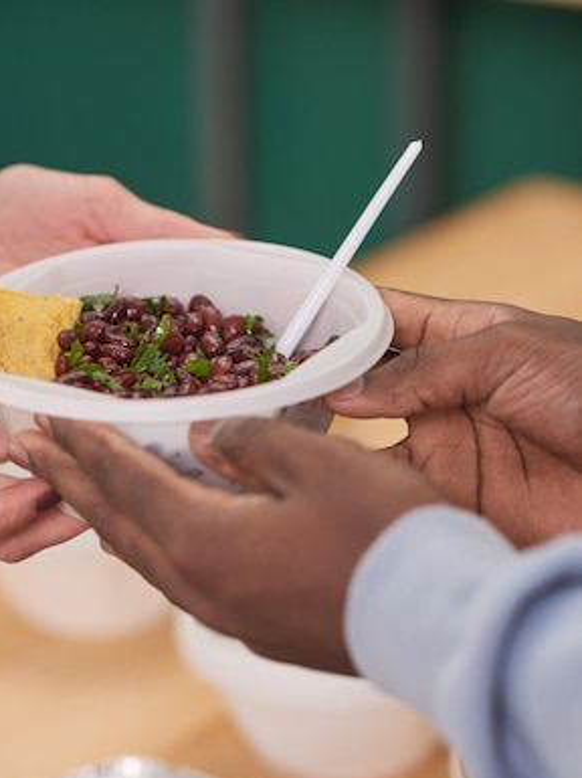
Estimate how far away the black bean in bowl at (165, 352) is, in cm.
112.6
